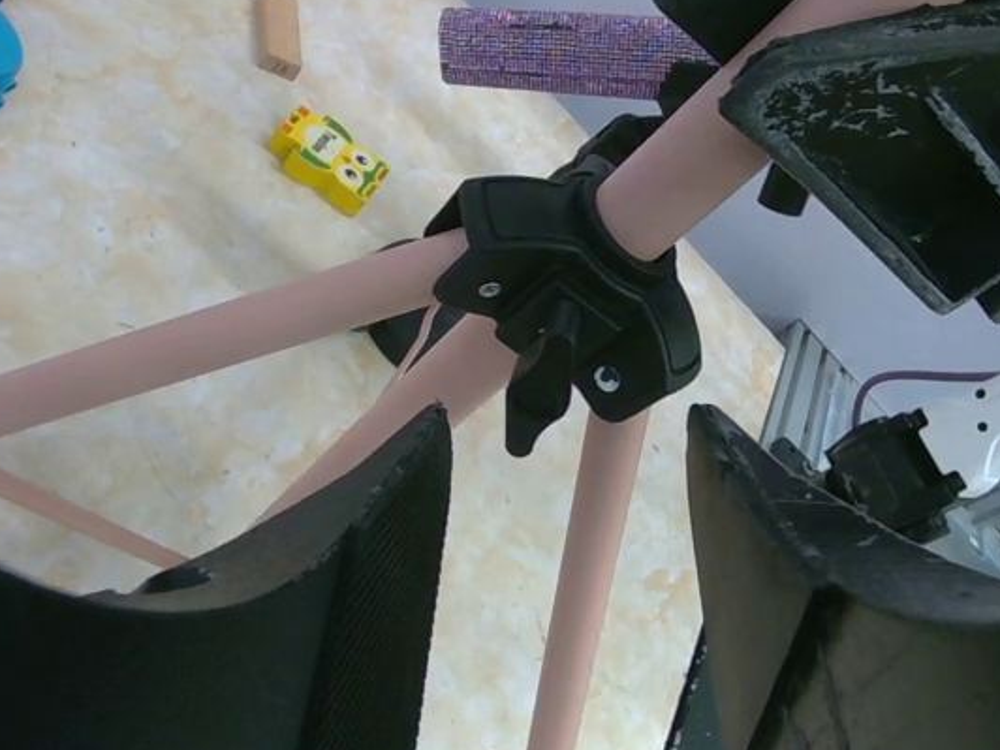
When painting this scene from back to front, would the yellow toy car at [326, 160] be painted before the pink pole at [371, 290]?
yes

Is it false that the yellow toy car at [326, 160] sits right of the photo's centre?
yes

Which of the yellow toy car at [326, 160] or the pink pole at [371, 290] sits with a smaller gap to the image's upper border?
the yellow toy car

